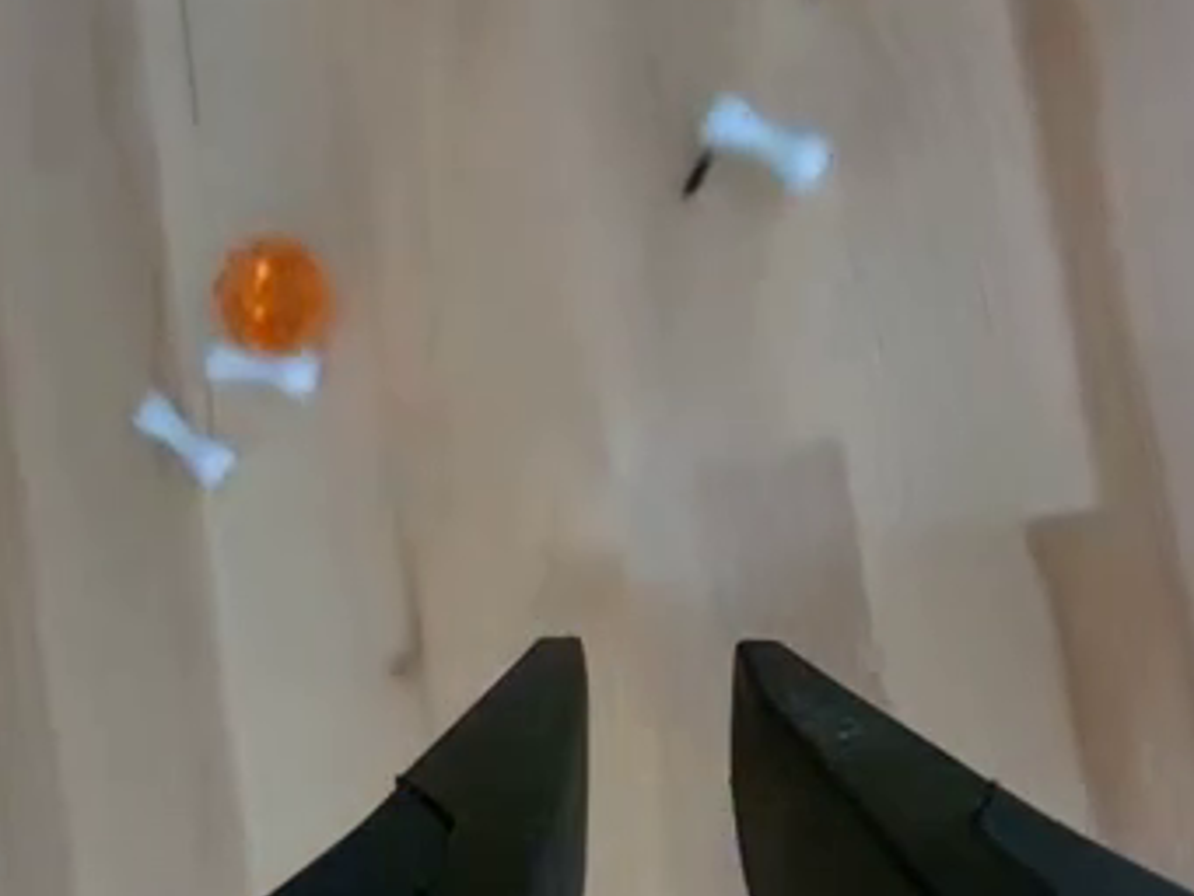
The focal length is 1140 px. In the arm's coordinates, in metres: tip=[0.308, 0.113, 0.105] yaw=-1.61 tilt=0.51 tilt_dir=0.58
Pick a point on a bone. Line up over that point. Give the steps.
Bone: pixel (740, 131)
Where the gripper would land: (808, 641)
Error right in the picture ≈ -0.012 m
Error up in the picture ≈ 0.097 m
Picture right, in the arm's axes = (cos(yaw), sin(yaw)) = (cos(-1.61), sin(-1.61)) = (-0.039, -0.999)
Picture up, in the arm's axes = (-sin(yaw), cos(yaw)) = (0.999, -0.039)
Move = error right × picture right + error up × picture up = -0.012 × (-0.039, -0.999) + 0.097 × (0.999, -0.039) = (0.097, 0.008) m
Target = tip + move = (0.308, 0.113) + (0.097, 0.008) = (0.405, 0.121) m
Length of the move = √(0.097² + 0.008²) = 0.097 m
Lined up already (within 0.02 m)? 0.097 ≥ 0.02, so no
